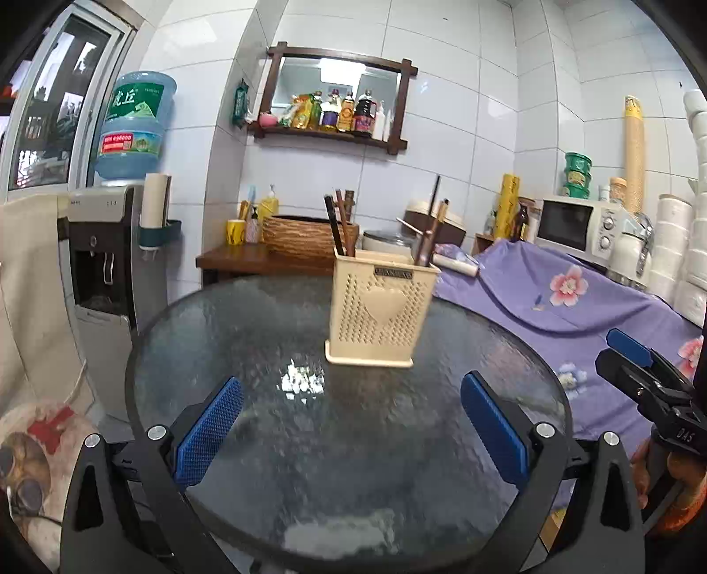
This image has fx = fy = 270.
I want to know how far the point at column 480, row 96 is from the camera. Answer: 44.0 inches
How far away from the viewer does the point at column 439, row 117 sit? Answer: 45.8 inches
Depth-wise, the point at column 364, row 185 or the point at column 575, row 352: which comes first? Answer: the point at column 575, row 352
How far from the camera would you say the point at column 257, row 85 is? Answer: 38.7 inches
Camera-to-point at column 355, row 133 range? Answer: 42.3 inches
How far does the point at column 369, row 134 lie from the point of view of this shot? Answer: 42.5 inches
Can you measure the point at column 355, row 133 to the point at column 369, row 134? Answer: 2.4 inches
